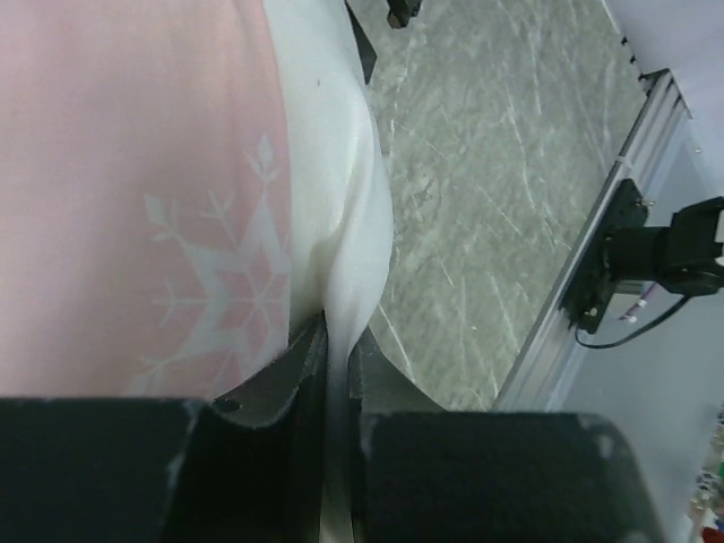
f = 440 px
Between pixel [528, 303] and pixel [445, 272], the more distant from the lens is pixel [528, 303].
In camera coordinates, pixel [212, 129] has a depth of 16.2 cm.
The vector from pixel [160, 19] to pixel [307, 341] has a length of 13.3 cm.
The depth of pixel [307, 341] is 11.9 cm.
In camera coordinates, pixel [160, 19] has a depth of 16.1 cm.
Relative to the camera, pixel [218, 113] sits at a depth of 16.1 cm.
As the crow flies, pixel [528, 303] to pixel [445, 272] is 12.5 cm.
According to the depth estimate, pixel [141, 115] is 16.1 cm from the camera.
